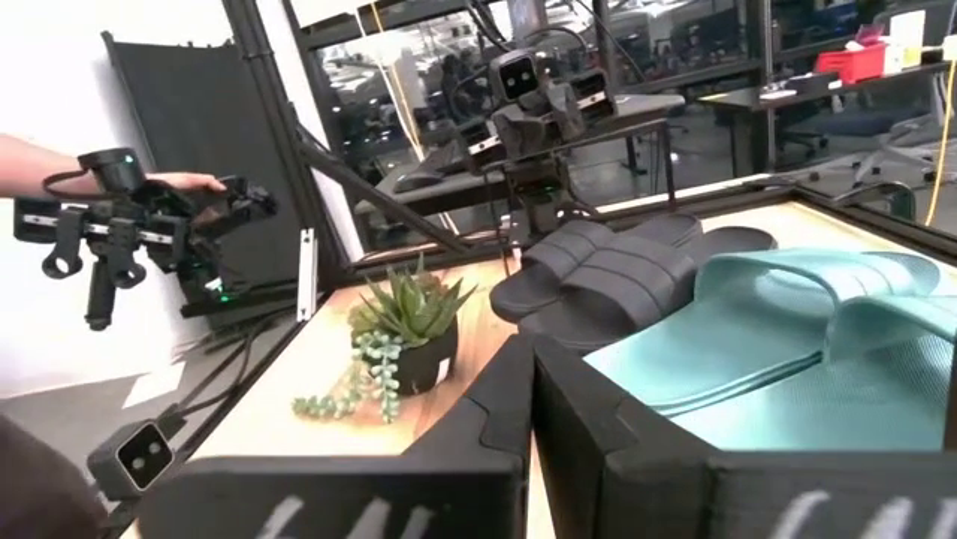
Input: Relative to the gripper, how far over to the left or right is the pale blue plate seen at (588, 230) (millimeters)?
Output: I don't see any pale blue plate in this image.
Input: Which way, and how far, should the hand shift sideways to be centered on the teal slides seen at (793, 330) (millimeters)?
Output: right: 177 mm
